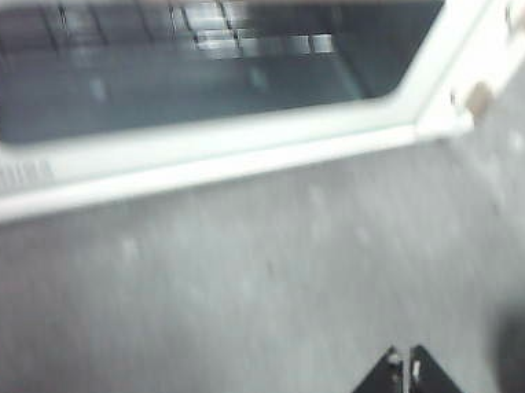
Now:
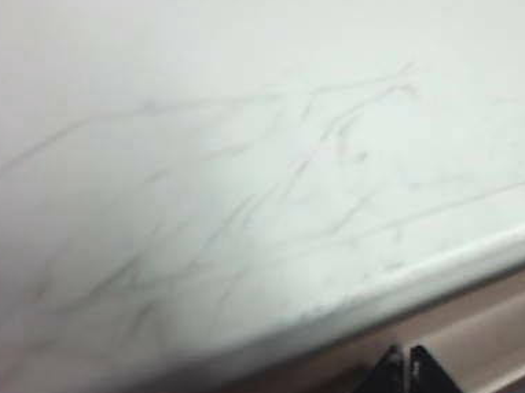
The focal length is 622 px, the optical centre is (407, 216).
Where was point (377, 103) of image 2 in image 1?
out of view
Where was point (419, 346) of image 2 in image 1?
on the gripper
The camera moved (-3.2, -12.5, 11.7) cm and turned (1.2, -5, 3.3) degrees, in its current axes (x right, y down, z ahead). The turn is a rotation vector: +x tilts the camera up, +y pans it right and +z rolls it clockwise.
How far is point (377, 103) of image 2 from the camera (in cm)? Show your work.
In image 1: out of view, so can't triangulate
Depth ~ 16.0 cm
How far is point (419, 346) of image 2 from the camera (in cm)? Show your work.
In image 1: it moves with the camera, so can't triangulate
Depth ~ 11.6 cm
